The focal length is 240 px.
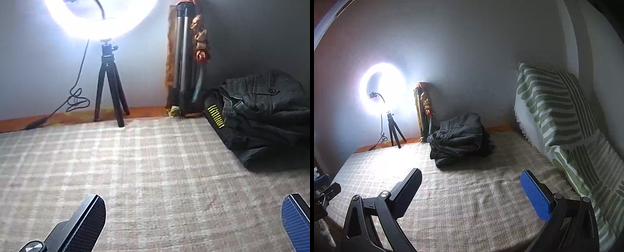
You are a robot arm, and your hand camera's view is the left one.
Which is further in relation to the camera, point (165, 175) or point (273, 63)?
point (273, 63)

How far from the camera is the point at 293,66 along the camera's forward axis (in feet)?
2.178

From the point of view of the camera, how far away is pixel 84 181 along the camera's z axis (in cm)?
42.7

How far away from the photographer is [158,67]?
64.4cm

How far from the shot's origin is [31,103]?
0.614 metres

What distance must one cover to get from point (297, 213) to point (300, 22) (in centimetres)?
71.8

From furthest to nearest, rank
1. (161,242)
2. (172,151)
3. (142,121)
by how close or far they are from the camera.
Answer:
(142,121), (172,151), (161,242)

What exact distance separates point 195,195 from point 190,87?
0.315 meters

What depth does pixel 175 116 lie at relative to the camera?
2.094 feet

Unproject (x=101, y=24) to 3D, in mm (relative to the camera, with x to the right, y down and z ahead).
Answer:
(-125, -225, 498)

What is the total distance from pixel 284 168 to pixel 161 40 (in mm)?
432

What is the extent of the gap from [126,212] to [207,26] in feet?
1.630

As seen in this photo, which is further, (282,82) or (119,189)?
(282,82)

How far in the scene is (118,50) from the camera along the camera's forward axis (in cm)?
60.0

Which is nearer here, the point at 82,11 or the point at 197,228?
the point at 197,228

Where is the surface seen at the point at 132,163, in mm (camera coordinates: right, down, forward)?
(-46, 72, 473)

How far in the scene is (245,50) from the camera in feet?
2.079

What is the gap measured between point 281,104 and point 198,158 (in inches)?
8.24

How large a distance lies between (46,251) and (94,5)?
51.2cm

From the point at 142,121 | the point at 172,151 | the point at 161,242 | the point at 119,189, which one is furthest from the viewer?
the point at 142,121

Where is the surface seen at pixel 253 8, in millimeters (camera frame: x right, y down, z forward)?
(260, -330, 566)

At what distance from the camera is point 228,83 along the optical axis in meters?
0.580

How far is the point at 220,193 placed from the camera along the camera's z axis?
0.393 meters
